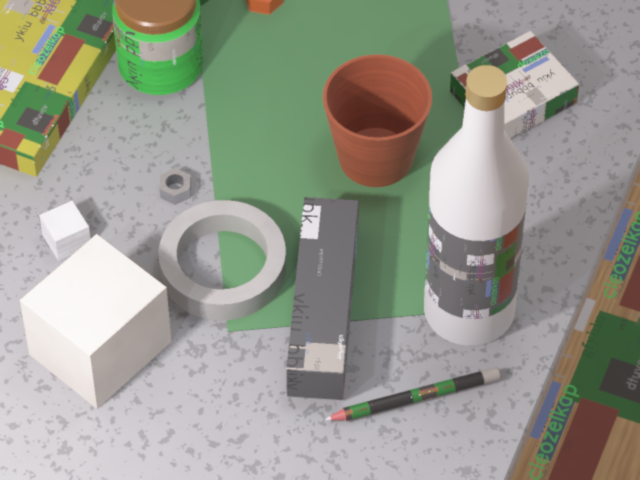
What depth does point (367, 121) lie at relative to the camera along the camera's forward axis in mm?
2315

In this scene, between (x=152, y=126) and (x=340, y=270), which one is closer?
(x=340, y=270)

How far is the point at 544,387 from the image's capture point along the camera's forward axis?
217.7 centimetres

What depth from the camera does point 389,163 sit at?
7.392 feet

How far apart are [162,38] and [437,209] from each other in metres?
0.34

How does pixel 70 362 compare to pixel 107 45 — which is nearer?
pixel 70 362

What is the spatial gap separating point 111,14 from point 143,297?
1.127 ft

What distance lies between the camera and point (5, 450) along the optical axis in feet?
7.03

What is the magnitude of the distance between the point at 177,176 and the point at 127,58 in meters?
0.12

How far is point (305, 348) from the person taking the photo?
2147 mm

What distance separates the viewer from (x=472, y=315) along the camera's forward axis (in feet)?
7.09

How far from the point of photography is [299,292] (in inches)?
85.74

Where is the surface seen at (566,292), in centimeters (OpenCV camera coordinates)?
(20.6, 4.4, 222.8)

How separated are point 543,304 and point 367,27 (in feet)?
1.08

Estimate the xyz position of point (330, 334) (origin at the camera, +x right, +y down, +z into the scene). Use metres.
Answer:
(0.008, 0.076, 2.154)

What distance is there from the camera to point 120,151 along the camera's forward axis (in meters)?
2.31
